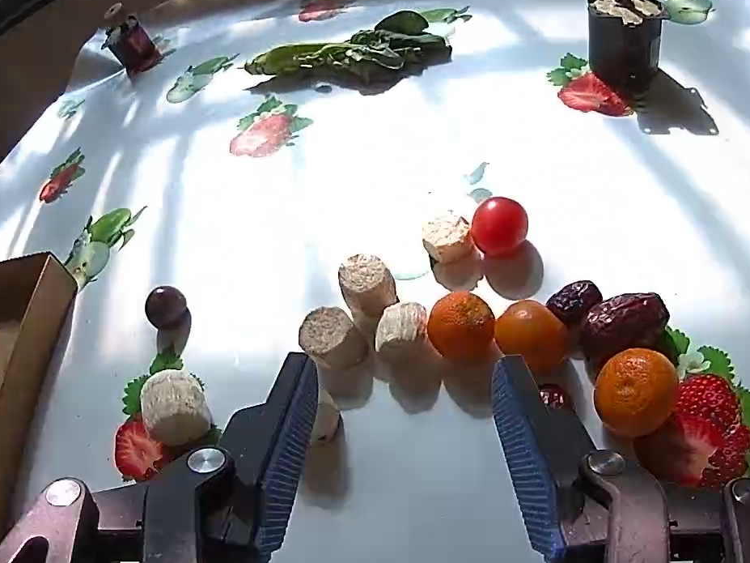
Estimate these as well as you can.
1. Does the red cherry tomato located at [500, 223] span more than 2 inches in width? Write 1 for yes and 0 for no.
0
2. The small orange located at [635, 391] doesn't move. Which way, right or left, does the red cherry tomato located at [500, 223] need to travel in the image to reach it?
Right
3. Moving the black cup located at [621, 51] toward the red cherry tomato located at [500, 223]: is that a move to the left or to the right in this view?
Left
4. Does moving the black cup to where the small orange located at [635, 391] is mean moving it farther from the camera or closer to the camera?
Closer
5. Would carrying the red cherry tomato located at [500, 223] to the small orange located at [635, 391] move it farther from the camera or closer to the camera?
Closer
